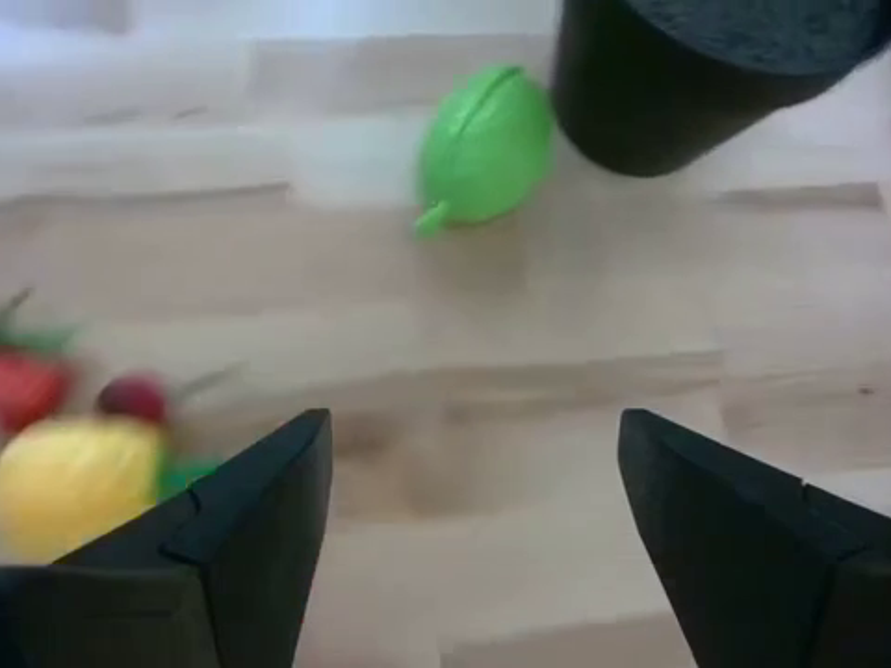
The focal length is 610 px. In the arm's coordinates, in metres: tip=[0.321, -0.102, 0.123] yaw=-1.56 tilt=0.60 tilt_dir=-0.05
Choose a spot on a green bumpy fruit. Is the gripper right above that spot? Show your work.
Green bumpy fruit: pixel (489, 140)
Where the gripper would land: (447, 457)
Gap right in the image ~ 0.013 m
Gap up in the image ~ 0.116 m
Image right, in the arm's axes = (cos(yaw), sin(yaw)) = (cos(-1.56), sin(-1.56)) = (0.011, -1.000)
Image up, in the arm's axes = (-sin(yaw), cos(yaw)) = (1.000, 0.011)
Move = gap right * image right + gap up * image up = 0.013 * (0.011, -1.000) + 0.116 * (1.000, 0.011) = (0.116, -0.012) m
New position = tip + move = (0.321, -0.102) + (0.116, -0.012) = (0.437, -0.114) m
Length of the move = sqrt(0.116**2 + (-0.012)**2) = 0.117 m
Lined up (within 0.02 m)? 0.117 >= 0.02, so no
